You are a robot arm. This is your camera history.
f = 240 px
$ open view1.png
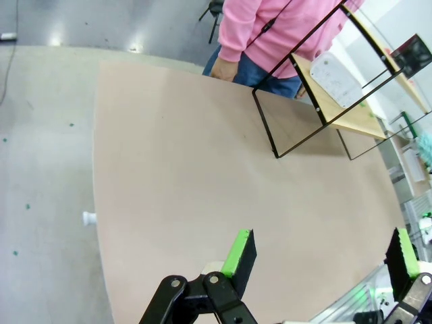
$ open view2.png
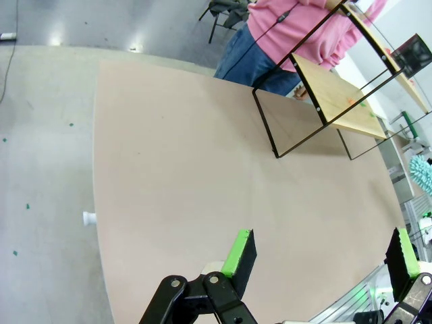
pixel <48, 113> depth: 45.1 in
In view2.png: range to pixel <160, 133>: 19.8 in
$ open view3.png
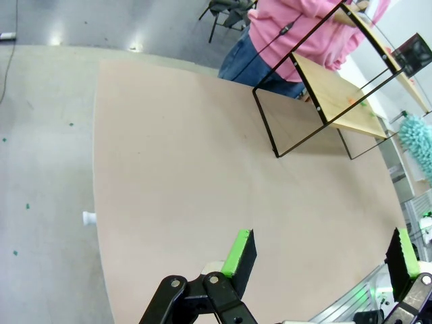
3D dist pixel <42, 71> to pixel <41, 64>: 2.9 in
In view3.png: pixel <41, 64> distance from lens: 47.3 in
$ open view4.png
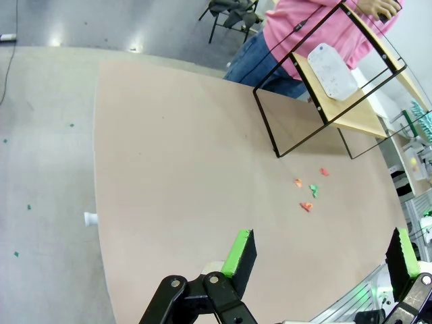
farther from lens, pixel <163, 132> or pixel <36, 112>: Pixel <36, 112>
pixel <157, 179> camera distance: 17.6 in
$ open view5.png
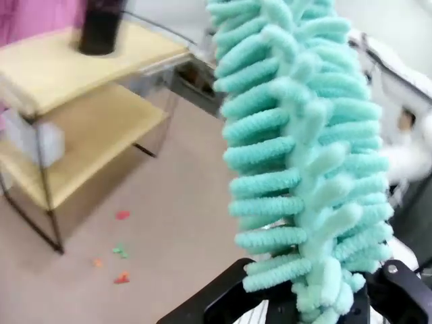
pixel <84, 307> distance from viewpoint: 14.8 in
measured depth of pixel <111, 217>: 23.0 in
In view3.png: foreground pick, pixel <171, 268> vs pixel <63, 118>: Pixel <171, 268>
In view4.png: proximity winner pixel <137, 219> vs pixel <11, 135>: Pixel <137, 219>
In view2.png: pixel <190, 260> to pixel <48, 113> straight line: 51.4 in
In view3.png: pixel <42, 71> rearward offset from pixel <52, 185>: 6.7 in
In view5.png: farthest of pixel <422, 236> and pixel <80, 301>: Pixel <422, 236>
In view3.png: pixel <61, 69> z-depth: 51.5 in
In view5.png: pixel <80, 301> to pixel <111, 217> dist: 9.8 in
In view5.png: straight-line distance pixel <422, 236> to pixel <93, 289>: 107.3 in
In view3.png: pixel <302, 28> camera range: 26.6 in
